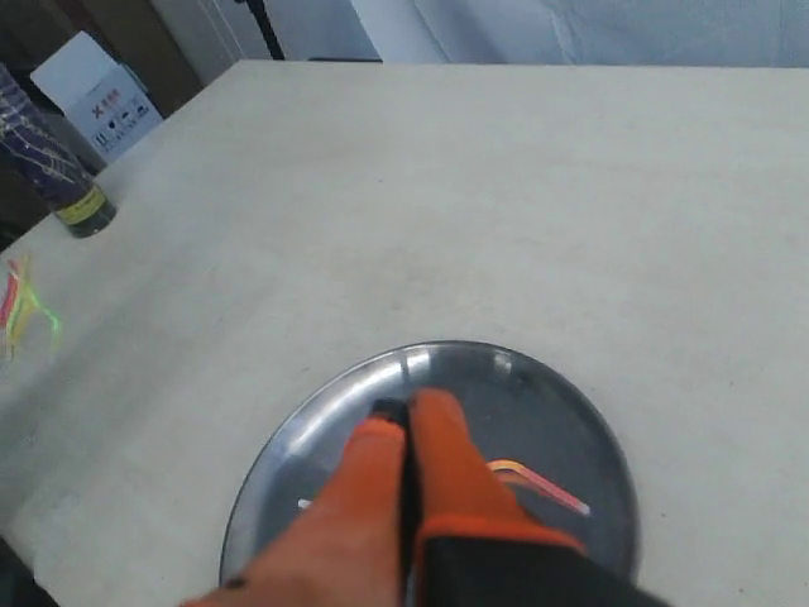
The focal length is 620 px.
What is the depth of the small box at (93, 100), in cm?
159.1
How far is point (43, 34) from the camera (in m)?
1.637
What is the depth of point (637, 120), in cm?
60.9
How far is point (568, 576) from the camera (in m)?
0.064
